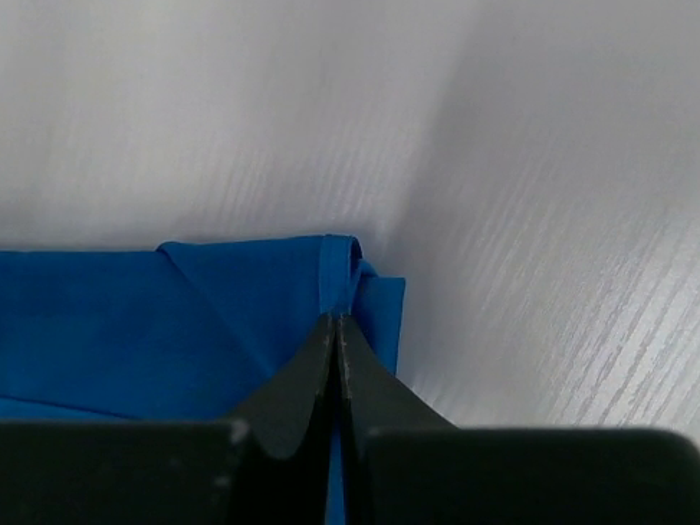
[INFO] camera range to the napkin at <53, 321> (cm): 20.8
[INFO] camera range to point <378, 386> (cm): 9.9
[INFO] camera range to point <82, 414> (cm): 21.1
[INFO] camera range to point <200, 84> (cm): 18.7
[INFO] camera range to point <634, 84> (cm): 15.3
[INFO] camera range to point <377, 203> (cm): 17.7
